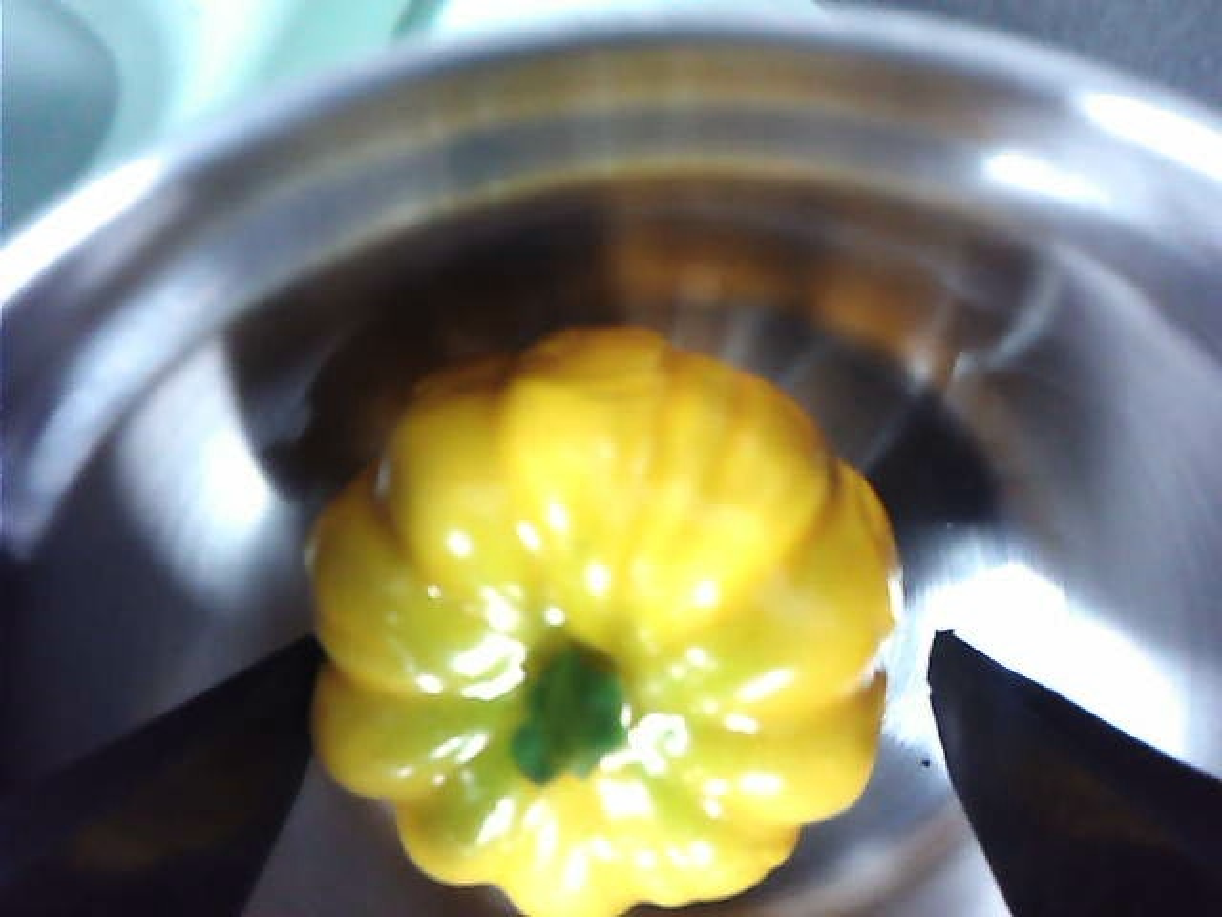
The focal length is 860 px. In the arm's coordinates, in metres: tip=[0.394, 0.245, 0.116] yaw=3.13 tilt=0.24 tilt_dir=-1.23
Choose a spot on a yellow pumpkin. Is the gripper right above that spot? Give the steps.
Yellow pumpkin: pixel (611, 595)
Where the gripper would land: (633, 662)
Error right in the picture ≈ 0.000 m
Error up in the picture ≈ 0.019 m
Picture right, in the arm's axes = (cos(yaw), sin(yaw)) = (cos(3.13), sin(3.13)) = (-1.000, 0.012)
Picture up, in the arm's axes = (-sin(yaw), cos(yaw)) = (-0.012, -1.000)
Move = error right × picture right + error up × picture up = 0.000 × (-1.000, 0.012) + 0.019 × (-0.012, -1.000) = (0.000, -0.019) m
Target = tip + move = (0.394, 0.245) + (0.000, -0.019) = (0.394, 0.226) m
Length of the move = √(0.000² + (-0.019)²) = 0.019 m
Lined up (within 0.02 m)? 0.019 < 0.02, so yes
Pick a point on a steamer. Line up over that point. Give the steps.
Steamer: pixel (631, 155)
Where the gripper would land: (633, 662)
Error right in the picture ≈ -0.003 m
Error up in the picture ≈ 0.072 m
Picture right, in the arm's axes = (cos(yaw), sin(yaw)) = (cos(3.13), sin(3.13)) = (-1.000, 0.012)
Picture up, in the arm's axes = (-sin(yaw), cos(yaw)) = (-0.012, -1.000)
Move = error right × picture right + error up × picture up = -0.003 × (-1.000, 0.012) + 0.072 × (-0.012, -1.000) = (0.002, -0.072) m
Target = tip + move = (0.394, 0.245) + (0.002, -0.072) = (0.396, 0.173) m
Length of the move = √(0.002² + (-0.072)²) = 0.072 m
Lined up to begin with (within 0.02 m)? 0.072 ≥ 0.02, so no
